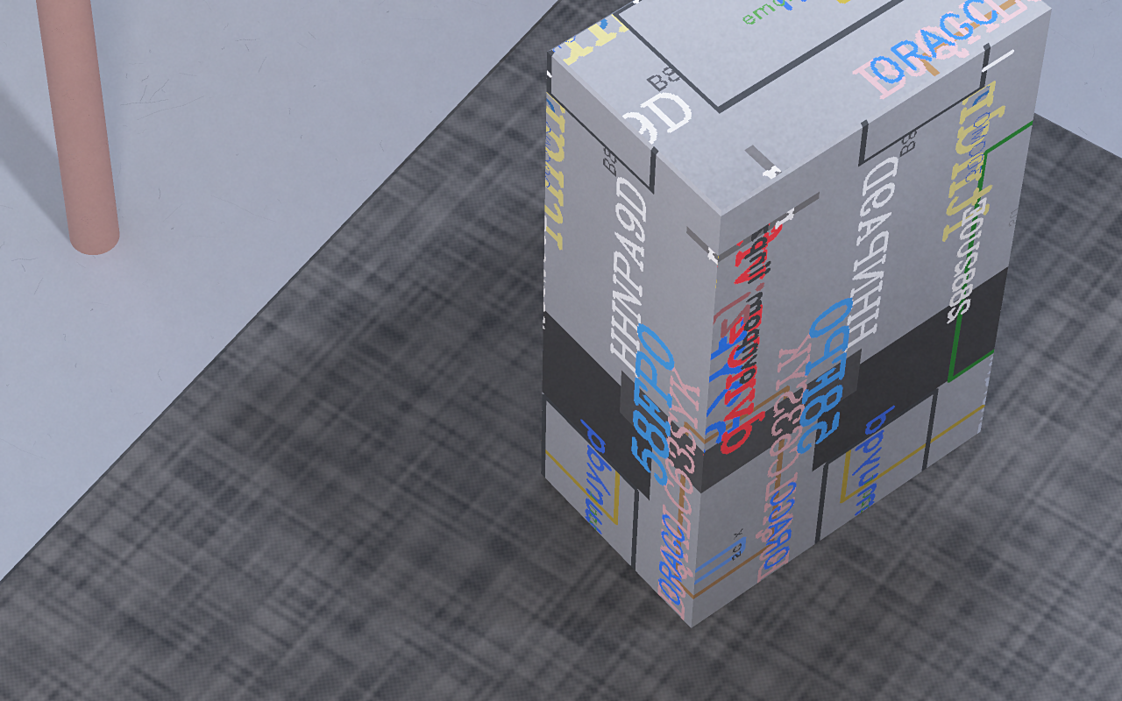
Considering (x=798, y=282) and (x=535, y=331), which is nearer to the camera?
(x=798, y=282)

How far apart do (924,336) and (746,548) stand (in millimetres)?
71

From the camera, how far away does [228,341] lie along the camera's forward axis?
2125 millimetres

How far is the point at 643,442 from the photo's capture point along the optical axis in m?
0.967

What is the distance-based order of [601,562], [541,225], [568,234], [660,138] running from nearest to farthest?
[660,138]
[568,234]
[601,562]
[541,225]

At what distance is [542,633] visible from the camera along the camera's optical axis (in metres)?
1.003

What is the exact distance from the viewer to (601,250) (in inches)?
36.58

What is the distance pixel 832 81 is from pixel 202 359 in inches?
49.38

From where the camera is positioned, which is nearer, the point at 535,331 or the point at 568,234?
the point at 568,234

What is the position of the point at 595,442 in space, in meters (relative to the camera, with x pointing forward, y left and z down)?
(0.992, -0.009, 0.023)

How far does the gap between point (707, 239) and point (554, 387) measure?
0.126 meters

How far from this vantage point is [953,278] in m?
0.969

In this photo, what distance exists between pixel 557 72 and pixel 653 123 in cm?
2.9

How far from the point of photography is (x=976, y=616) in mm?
1008

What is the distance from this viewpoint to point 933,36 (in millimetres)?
901

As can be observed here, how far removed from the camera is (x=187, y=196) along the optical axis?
2.186 meters

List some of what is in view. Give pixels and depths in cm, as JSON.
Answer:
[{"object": "box", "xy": [772, 265], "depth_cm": 90.1}]

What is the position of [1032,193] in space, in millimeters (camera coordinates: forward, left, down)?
(1094, -133, -44)
